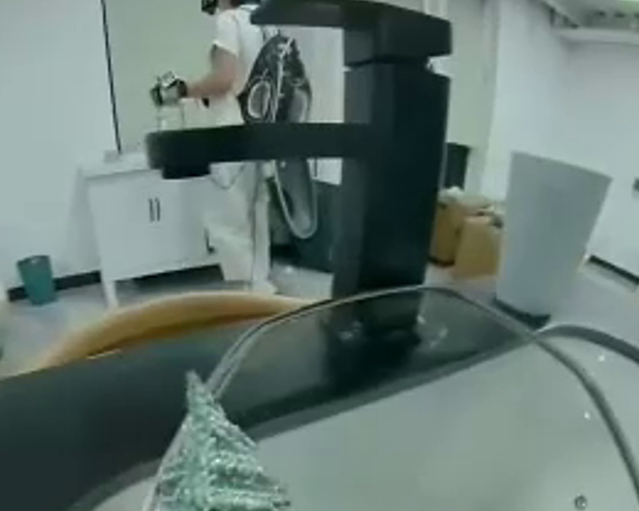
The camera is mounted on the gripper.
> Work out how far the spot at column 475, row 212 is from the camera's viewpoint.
Roughly 9.6 feet.
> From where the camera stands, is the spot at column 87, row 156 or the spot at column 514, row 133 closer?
The spot at column 87, row 156.
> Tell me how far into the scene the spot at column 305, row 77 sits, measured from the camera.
Roughly 5.8 feet.
